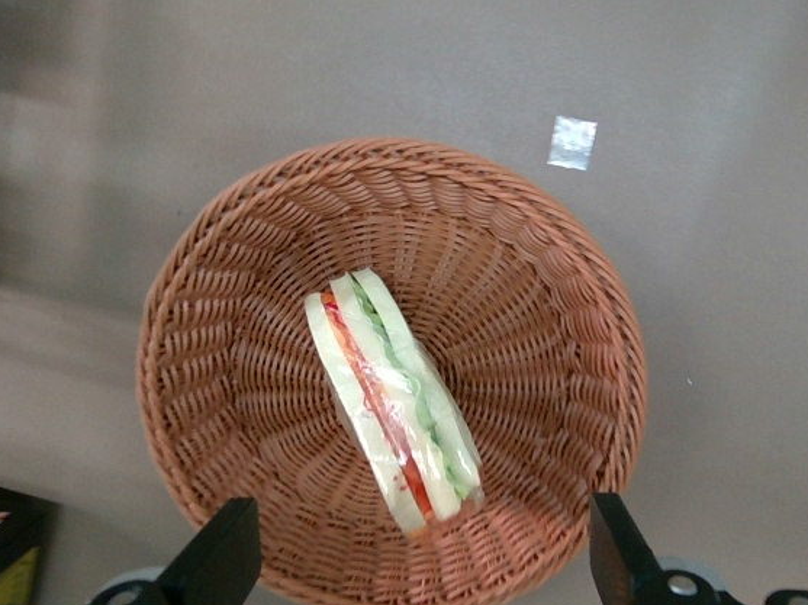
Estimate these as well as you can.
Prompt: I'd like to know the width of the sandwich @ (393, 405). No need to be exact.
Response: 5 centimeters

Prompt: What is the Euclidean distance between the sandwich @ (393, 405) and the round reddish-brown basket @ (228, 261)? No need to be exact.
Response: 13 centimeters

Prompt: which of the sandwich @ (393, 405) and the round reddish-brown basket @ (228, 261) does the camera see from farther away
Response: the round reddish-brown basket

